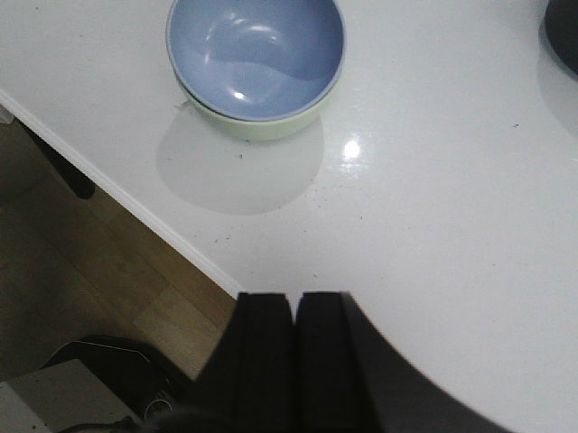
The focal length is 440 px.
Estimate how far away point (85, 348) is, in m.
0.956
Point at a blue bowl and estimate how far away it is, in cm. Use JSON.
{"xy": [259, 60], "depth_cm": 39.1}
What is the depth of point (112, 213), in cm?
122.3
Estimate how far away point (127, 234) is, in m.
1.198
